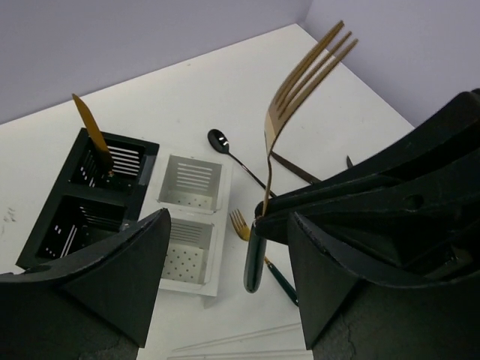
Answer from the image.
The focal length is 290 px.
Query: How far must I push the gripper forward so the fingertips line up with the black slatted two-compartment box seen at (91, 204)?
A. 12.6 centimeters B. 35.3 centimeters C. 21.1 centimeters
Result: A.
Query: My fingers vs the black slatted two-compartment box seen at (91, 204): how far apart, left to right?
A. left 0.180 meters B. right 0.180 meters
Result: A.
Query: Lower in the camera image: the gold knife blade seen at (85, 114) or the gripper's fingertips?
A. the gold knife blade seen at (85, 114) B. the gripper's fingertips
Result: B.
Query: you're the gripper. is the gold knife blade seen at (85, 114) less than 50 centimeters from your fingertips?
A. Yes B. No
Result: A.
